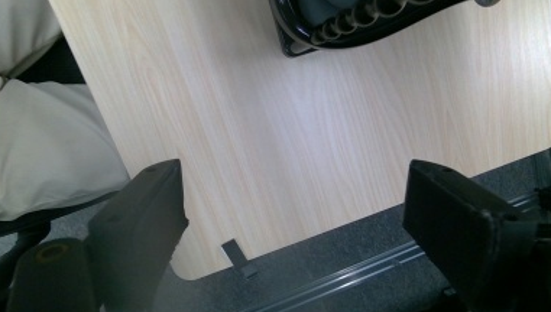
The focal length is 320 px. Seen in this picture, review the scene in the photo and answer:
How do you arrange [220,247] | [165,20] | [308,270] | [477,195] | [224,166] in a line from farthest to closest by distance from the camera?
[308,270]
[220,247]
[224,166]
[165,20]
[477,195]

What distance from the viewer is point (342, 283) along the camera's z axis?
1.231 meters

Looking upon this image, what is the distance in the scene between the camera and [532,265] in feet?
0.213

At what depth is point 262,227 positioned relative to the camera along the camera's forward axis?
0.435 m

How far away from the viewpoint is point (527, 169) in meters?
1.242

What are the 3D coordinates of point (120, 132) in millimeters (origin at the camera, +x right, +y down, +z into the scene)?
(-189, -29, 377)

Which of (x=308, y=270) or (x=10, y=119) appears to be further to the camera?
(x=308, y=270)

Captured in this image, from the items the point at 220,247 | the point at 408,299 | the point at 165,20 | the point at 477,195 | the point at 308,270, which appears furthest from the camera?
the point at 408,299

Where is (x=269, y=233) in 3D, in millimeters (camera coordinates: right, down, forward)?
(-8, 108, 439)

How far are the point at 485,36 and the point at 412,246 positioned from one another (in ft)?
3.255

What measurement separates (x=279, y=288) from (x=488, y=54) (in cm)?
104.0

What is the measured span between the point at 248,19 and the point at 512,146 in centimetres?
42.1

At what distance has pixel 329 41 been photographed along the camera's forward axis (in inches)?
10.60

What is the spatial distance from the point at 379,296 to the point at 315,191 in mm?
1046

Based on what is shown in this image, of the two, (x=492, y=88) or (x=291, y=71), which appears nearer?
(x=291, y=71)

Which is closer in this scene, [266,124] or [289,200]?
[266,124]

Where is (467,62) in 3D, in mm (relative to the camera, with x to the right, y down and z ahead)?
(258, -125, 427)

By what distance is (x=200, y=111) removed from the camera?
38.6 centimetres

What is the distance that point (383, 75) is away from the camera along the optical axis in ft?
1.356

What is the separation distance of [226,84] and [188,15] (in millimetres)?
89

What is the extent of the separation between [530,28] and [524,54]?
0.033m

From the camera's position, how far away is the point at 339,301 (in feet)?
4.093

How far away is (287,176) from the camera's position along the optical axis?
0.423 metres
